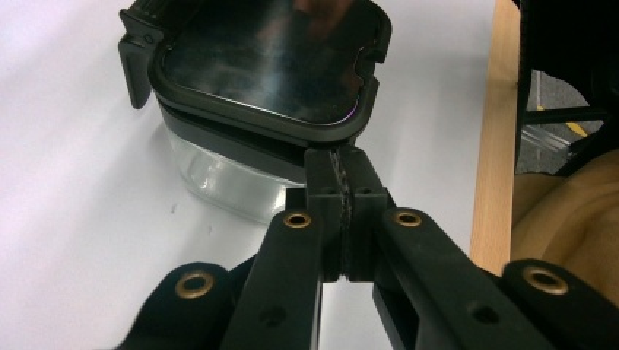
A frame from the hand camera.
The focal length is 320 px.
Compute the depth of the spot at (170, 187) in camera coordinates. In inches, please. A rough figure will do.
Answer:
7 inches
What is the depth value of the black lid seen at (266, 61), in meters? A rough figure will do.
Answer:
0.11 meters
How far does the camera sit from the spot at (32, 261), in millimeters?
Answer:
143 millimeters
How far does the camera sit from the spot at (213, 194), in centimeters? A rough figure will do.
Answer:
18 centimeters
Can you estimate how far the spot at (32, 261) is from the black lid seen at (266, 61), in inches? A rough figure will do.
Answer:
6 inches
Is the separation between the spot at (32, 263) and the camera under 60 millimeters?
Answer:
no
